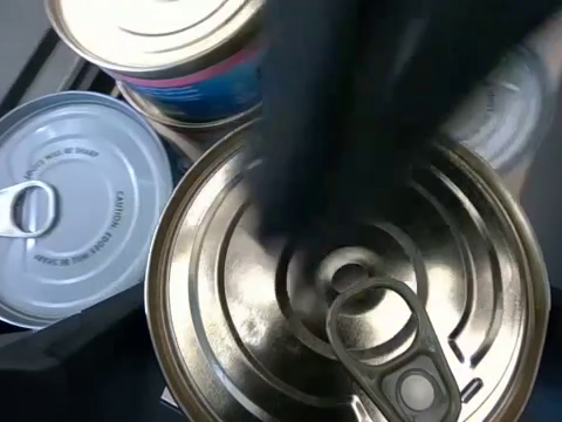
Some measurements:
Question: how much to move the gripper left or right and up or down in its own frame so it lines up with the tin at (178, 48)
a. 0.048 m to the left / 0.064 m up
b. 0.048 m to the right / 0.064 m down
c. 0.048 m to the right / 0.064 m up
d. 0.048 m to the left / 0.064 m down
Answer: a. 0.048 m to the left / 0.064 m up

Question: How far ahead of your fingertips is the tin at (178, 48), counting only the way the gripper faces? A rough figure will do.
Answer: 1 inch

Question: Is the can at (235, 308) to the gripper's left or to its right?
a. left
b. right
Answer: a. left

